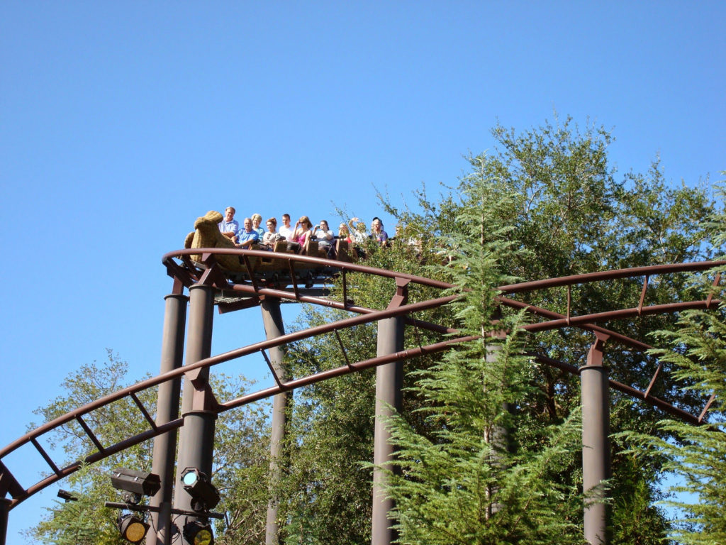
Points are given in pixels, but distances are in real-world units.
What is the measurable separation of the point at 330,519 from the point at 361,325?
361 centimetres

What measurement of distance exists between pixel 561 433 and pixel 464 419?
0.87m

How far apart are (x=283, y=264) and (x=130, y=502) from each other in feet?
20.4

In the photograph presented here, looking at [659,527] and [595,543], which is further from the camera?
[659,527]

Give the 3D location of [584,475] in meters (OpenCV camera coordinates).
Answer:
(2.51, 2.29, 10.09)

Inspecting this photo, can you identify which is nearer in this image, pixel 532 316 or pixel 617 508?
pixel 617 508

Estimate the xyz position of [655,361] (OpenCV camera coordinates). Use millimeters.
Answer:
(5803, 1766, 17688)

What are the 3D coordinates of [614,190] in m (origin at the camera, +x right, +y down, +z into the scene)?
(5.42, -1.77, 19.22)

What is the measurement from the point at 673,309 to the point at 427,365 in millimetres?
5953

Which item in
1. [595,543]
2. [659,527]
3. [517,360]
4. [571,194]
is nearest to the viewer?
[517,360]

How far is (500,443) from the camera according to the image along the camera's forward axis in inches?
303

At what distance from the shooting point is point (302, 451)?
1567 cm

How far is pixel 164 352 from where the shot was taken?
13.4 meters

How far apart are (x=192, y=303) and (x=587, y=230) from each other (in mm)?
9393

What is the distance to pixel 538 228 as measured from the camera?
58.7 feet

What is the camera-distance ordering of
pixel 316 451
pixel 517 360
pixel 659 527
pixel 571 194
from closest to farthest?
pixel 517 360, pixel 659 527, pixel 316 451, pixel 571 194

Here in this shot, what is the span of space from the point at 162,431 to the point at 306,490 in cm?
461

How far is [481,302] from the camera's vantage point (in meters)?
7.95

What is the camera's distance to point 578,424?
24.3 ft

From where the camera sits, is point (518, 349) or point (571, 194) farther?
point (571, 194)

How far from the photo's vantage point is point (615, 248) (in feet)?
60.8

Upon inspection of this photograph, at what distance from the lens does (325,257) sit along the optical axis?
51.0 feet

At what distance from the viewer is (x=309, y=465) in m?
15.5
